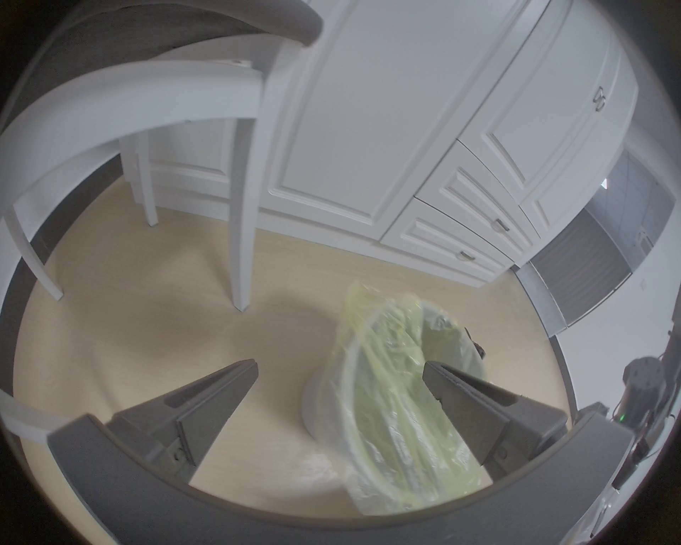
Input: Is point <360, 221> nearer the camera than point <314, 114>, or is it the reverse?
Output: point <314, 114>
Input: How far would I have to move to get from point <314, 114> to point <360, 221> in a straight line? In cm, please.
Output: around 29.7 centimetres
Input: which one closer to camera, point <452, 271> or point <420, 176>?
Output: point <420, 176>
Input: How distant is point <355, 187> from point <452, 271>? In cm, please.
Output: around 61.5 centimetres
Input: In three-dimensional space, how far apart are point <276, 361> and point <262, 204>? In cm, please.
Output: around 37.6 centimetres
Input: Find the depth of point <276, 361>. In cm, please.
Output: around 32.7 centimetres
